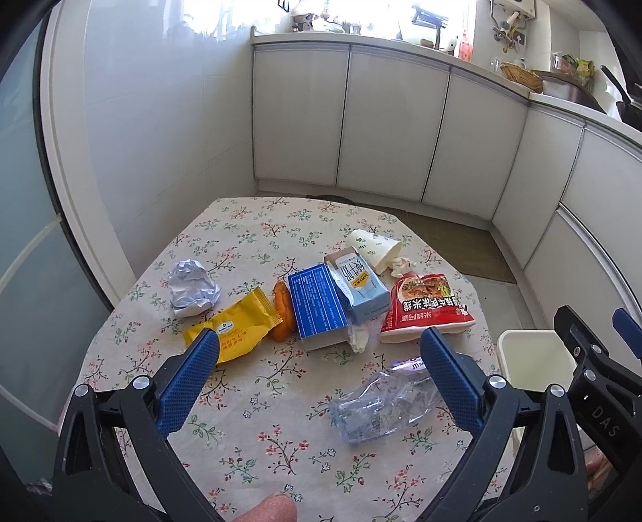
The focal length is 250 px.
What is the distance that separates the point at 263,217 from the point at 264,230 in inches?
2.02

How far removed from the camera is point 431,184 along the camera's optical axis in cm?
98.1

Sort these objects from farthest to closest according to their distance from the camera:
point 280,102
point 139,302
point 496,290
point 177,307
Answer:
point 280,102 > point 496,290 > point 139,302 > point 177,307

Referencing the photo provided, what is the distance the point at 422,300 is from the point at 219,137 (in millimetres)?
815

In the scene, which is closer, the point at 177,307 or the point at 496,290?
the point at 177,307

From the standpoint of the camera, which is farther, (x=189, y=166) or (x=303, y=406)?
(x=189, y=166)

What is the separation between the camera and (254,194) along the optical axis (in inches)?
46.12

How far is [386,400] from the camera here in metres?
0.220

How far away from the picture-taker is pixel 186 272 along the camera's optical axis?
29.9 centimetres

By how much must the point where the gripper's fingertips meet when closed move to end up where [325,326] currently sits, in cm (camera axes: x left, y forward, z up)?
(-0.6, 13.9, -3.6)

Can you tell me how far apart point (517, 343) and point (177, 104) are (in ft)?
3.098

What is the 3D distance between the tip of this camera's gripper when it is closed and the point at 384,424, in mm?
157

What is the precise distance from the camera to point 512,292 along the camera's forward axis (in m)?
0.759

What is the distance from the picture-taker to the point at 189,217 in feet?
2.270

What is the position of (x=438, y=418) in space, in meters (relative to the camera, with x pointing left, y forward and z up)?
(-0.141, 0.229, -0.186)

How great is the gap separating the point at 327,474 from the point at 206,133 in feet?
2.844

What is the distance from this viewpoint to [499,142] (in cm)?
76.3

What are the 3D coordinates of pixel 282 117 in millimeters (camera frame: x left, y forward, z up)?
(160, 902, 608)

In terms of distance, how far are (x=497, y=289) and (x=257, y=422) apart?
3.043 feet

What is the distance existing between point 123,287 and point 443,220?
1245 mm

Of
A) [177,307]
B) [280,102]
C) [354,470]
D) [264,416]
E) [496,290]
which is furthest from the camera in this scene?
[280,102]

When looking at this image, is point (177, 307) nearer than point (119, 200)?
Yes

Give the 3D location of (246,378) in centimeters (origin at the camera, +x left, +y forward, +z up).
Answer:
(8.7, 26.1, -13.6)

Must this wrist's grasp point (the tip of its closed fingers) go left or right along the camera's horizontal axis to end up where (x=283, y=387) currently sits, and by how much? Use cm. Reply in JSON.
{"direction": "left", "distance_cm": 4.3}

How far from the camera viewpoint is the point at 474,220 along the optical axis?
1050 millimetres

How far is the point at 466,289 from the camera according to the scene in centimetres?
39.9

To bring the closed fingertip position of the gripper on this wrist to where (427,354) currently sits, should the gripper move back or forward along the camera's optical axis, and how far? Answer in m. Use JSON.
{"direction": "back", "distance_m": 0.031}
